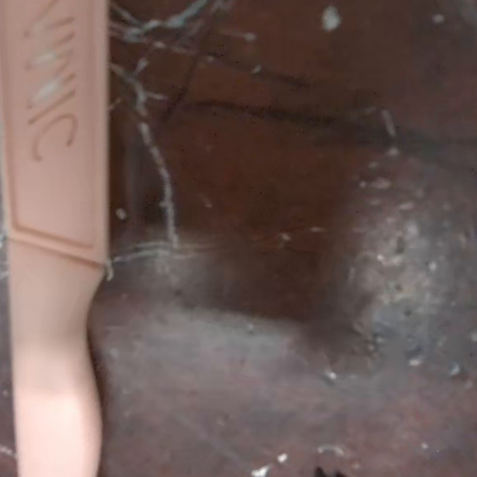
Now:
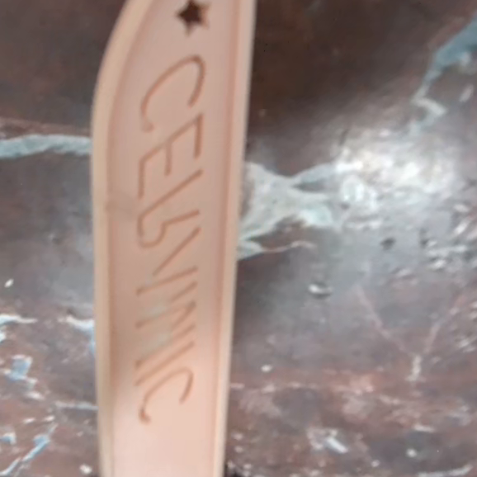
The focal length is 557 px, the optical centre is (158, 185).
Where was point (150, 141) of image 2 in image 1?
moved
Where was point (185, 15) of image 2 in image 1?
moved
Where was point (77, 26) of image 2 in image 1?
out of view
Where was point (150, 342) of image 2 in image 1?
moved
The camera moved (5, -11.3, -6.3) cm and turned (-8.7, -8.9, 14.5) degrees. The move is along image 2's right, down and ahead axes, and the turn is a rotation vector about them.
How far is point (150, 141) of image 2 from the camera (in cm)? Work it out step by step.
Match in image 1: it moved, so can't triangulate
Estimated depth ≈ 6.7 cm
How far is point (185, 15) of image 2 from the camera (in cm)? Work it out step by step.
Match in image 1: it moved, so can't triangulate
Estimated depth ≈ 6.2 cm
